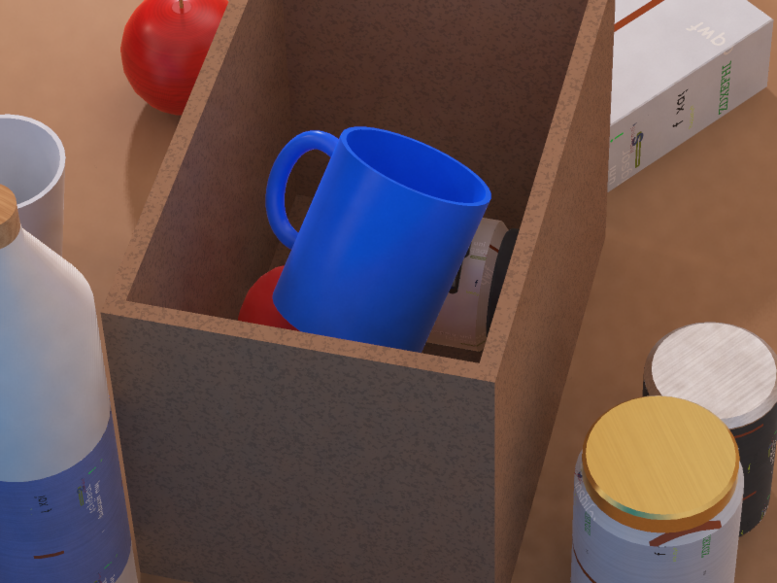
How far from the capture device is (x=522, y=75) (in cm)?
169.0

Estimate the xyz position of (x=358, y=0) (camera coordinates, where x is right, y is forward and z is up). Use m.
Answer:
(-0.017, 1.678, 0.164)

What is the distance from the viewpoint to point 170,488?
61.77 inches

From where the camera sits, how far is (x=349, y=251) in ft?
4.950

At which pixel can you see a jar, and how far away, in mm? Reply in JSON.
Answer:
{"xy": [657, 496], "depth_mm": 1496}

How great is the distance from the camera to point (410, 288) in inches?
59.65

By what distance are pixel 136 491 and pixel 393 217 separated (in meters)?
0.214

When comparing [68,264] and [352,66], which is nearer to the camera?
[68,264]

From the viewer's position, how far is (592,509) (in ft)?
4.964

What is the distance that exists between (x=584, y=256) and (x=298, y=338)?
0.964ft

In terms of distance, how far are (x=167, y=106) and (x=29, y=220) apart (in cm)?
16.1

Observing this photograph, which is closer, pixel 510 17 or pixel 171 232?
pixel 171 232

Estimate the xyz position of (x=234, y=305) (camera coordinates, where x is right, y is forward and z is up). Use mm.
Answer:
(-88, 1705, -8)

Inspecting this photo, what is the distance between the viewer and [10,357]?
1422 millimetres

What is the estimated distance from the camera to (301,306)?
1.528 metres

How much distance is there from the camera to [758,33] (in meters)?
1.822

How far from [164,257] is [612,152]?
1.189 ft
